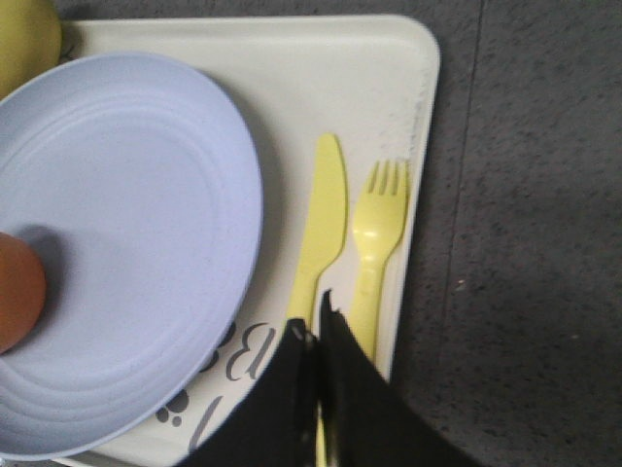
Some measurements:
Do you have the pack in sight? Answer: No.
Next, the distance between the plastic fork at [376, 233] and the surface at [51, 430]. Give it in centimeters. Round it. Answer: About 19 centimeters.
